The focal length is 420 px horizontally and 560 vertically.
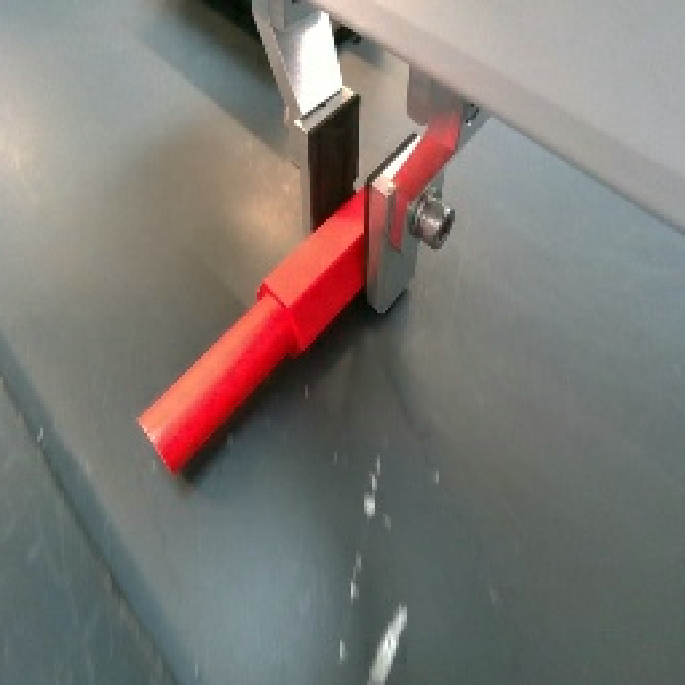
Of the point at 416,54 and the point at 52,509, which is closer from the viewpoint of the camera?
the point at 416,54

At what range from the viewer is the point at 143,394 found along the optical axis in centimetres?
13.2

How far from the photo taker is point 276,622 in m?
0.104

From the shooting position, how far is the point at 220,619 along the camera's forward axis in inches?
4.10

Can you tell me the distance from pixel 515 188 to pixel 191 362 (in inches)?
5.46

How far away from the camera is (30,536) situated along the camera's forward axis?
9.8 cm

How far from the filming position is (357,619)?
0.104m

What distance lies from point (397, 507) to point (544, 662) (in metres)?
0.044

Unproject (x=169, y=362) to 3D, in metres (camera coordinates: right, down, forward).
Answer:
(-0.054, 0.005, 0.137)

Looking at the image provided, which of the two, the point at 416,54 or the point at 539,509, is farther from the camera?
the point at 539,509

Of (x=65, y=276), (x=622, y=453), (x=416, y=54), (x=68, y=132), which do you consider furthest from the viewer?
(x=68, y=132)

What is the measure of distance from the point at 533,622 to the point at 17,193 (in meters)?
0.220

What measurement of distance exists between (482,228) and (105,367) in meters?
0.142

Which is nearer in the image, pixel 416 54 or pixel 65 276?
pixel 416 54

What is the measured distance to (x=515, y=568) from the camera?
109 mm

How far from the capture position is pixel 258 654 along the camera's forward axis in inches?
3.96

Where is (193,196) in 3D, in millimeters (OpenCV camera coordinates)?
(-58, -45, 172)

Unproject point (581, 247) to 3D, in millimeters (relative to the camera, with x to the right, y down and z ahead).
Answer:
(95, -27, 159)

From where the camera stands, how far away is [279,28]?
11.9 cm

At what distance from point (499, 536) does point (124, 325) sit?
5.09 inches

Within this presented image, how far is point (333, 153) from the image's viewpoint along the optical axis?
141 millimetres

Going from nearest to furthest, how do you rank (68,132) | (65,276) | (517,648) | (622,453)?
(517,648), (622,453), (65,276), (68,132)

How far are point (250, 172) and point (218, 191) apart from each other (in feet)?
0.050
